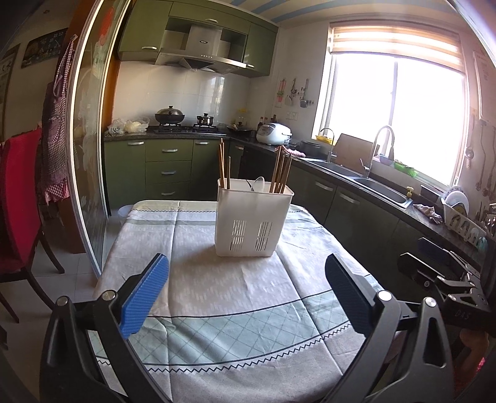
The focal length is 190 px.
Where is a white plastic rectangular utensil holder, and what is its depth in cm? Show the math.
Location: (250, 219)
Opposite edges: (216, 217), (284, 220)
Size in the image = sqrt((284 - 216)^2 + (220 - 217)^2) = 68 px
True size: about 13.6 cm
Distance from the camera = focal length * true size / size in the image = 190 * 13.6 / 68 = 38.0 cm
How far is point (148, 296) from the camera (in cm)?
8.1
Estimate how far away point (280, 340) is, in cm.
23.5
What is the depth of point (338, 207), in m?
0.982
